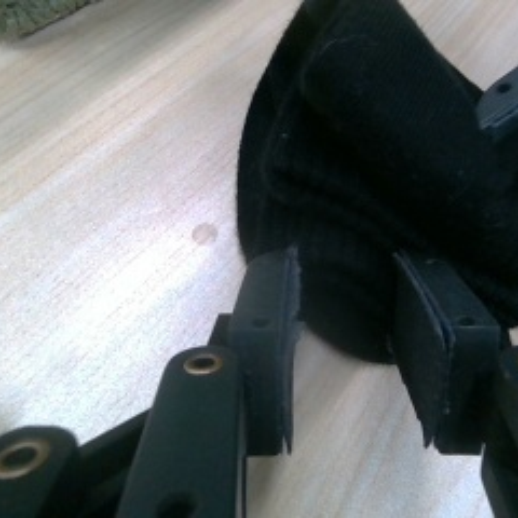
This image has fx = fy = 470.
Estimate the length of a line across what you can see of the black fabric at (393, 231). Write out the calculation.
Actual span ~ 5.4 cm
Endpoints: (318, 329), (476, 125)
Apparent span = sqrt((476 - 318)**2 + (329 - 125)**2) = 258 px
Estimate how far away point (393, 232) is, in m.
0.09
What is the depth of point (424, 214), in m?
0.08
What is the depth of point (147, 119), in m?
0.13
